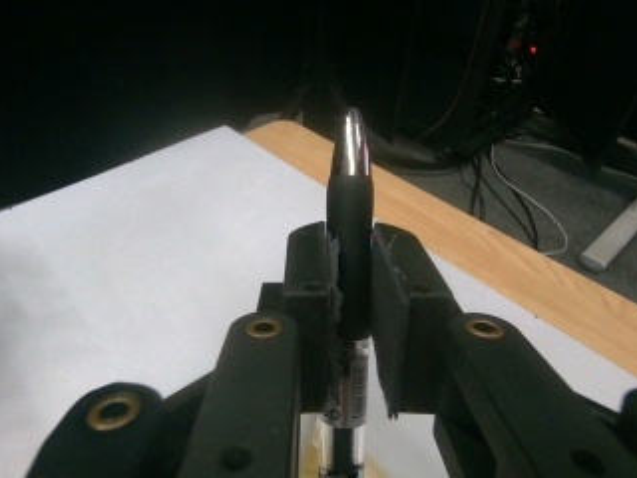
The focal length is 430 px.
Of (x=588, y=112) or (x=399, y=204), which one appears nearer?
(x=399, y=204)

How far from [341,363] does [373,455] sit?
180mm

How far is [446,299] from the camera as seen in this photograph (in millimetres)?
75

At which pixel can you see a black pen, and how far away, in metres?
(353, 214), 0.098 metres

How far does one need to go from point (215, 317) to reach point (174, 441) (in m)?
0.264

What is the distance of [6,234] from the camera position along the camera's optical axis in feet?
1.225

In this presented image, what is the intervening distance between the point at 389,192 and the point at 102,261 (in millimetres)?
294

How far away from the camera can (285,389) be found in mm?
57

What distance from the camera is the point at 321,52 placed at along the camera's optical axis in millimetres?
1414

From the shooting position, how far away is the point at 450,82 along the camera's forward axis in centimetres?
135.5

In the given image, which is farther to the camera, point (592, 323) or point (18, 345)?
point (592, 323)

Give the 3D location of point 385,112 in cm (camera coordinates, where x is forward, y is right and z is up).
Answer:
(150.9, 23.1, 43.9)

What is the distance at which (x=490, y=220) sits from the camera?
4.744 ft

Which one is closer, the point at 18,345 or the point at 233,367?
the point at 233,367

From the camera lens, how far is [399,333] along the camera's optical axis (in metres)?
0.076

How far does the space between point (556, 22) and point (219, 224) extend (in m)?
1.858

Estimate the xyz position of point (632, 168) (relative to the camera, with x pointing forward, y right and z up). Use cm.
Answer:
(164.0, 117.1, 26.5)

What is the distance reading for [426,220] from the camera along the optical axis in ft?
1.461
